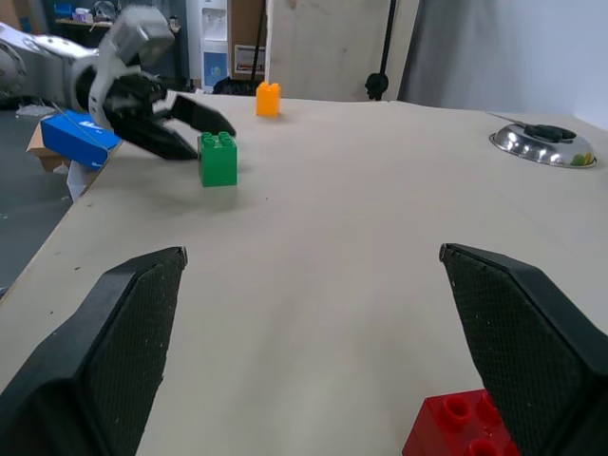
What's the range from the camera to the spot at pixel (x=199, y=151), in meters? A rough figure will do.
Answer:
0.35 meters.
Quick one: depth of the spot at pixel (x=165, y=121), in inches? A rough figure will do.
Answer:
16 inches.
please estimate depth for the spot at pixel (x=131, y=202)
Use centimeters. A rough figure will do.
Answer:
31 centimeters.
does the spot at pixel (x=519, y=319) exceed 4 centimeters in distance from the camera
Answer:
Yes.
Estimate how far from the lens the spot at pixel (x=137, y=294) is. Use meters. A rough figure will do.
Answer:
0.07 meters.
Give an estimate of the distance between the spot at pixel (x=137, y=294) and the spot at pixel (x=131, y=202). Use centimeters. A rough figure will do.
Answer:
27 centimeters.
